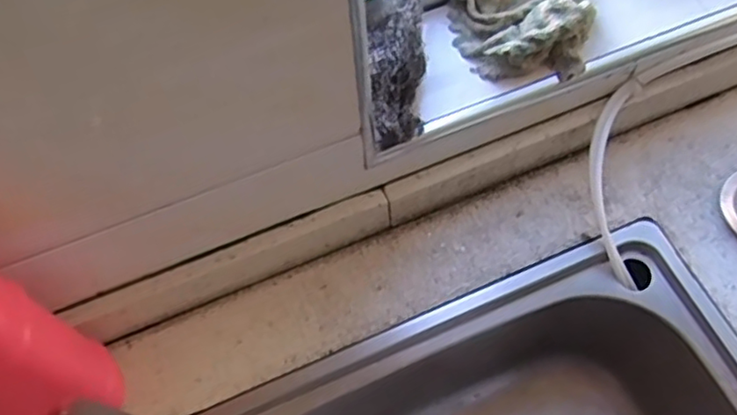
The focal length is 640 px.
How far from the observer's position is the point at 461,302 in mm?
556

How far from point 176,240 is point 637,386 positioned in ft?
1.591

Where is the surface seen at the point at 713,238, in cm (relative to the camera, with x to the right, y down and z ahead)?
(32.2, 2.9, 57.8)

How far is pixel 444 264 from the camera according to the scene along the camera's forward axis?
0.577 m

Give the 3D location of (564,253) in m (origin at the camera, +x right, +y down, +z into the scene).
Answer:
(0.180, 0.043, 0.573)

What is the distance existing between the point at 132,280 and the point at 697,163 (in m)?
0.537

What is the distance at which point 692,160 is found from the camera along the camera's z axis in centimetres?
62.2

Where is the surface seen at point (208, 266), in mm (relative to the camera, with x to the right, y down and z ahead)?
(-131, 50, 528)

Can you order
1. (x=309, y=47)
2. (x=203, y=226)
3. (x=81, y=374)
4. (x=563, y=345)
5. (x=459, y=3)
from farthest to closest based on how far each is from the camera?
(x=563, y=345) > (x=459, y=3) > (x=203, y=226) > (x=81, y=374) > (x=309, y=47)

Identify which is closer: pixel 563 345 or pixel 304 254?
pixel 304 254

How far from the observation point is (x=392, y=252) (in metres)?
0.585

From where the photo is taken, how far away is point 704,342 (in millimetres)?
537

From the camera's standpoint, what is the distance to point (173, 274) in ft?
1.726

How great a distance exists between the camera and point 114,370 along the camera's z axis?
0.521 m

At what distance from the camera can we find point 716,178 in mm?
608

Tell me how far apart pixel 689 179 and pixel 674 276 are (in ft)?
0.357

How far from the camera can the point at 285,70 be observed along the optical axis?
15.76 inches

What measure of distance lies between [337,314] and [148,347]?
6.52 inches

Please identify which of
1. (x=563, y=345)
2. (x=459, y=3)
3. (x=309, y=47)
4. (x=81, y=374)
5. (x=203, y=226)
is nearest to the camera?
(x=309, y=47)

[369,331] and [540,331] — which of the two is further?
[540,331]

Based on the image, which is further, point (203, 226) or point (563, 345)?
point (563, 345)

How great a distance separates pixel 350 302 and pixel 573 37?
0.972 ft

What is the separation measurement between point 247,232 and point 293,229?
0.130 ft
